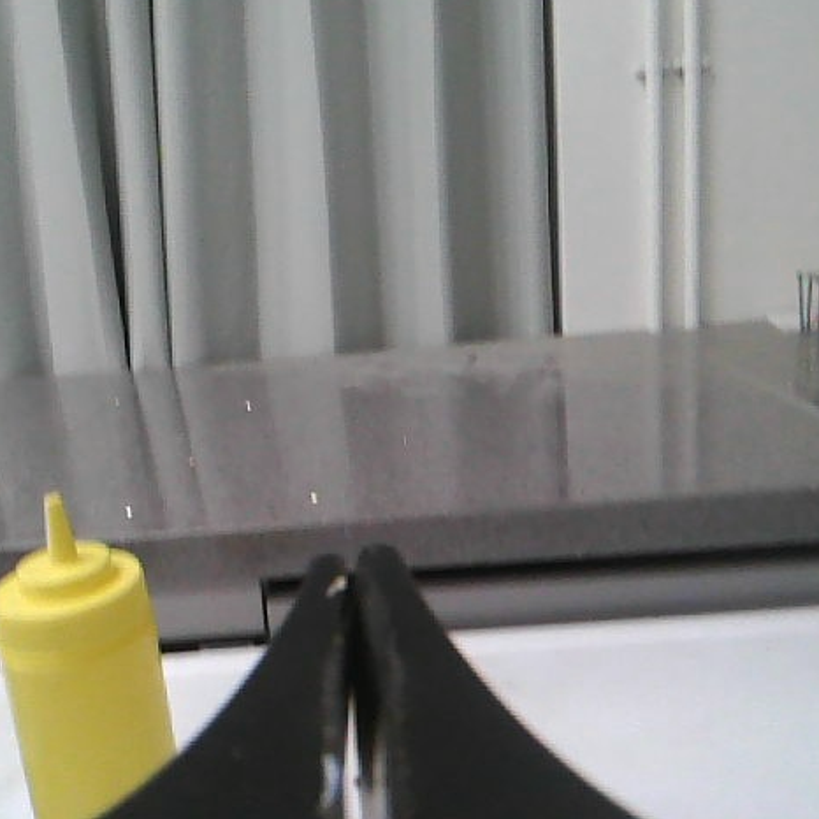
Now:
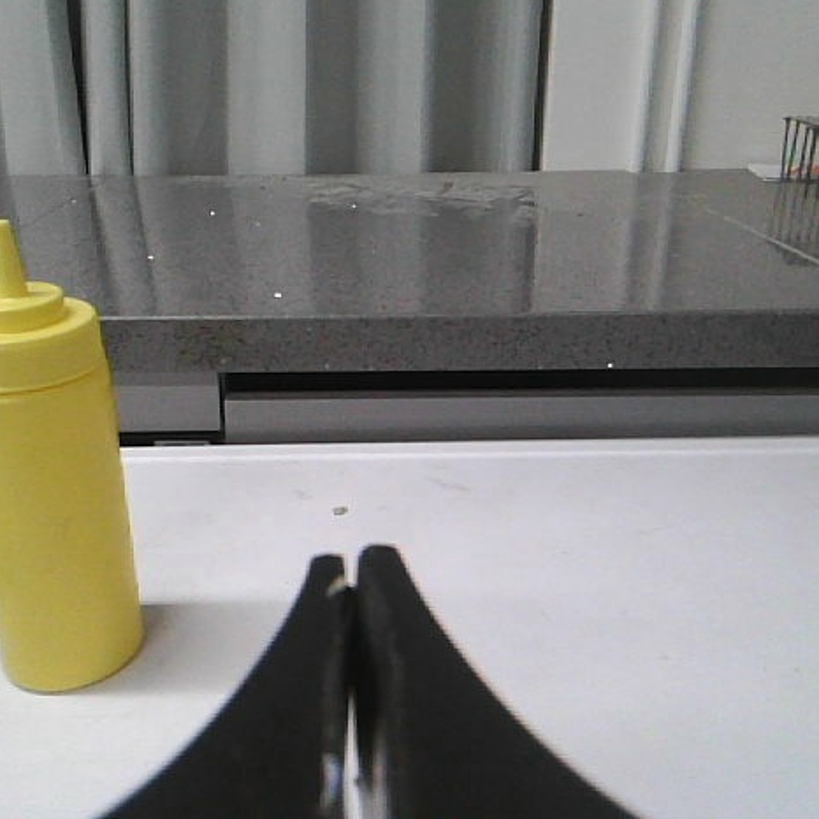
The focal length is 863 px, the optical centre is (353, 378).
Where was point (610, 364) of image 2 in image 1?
[649, 548]
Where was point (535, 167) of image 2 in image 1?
[557, 327]
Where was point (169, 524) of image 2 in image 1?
hidden
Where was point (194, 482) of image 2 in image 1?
hidden
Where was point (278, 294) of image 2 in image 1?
[315, 495]
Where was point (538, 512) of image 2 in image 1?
[593, 716]
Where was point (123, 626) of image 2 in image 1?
out of view
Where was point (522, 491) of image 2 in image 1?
[574, 692]
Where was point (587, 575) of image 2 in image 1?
[649, 791]
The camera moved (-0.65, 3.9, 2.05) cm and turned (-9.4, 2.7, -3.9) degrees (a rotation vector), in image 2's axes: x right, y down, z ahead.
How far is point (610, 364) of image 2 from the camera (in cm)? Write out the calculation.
Match in image 1: (649, 548)
Lens distortion: small
Without the rotation = (649, 548) rotated by (9.4, -2.7, 3.9) degrees = (592, 421)
Shift in y = 421 - 364 = 57 px
Pixels from centre = 421 - 378 = 43 px
Depth = (focal length × move down - pixels from centre × move ahead) / shift = (863 × 3.9 - 43 × 2.05) / 57 = (3365.7 - 88.15) / 57 = 3277.55 / 57 = 57.5 cm
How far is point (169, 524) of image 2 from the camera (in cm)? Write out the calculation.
Match in image 1: hidden, so can't triangulate
Estimated depth ≈ 50.8 cm
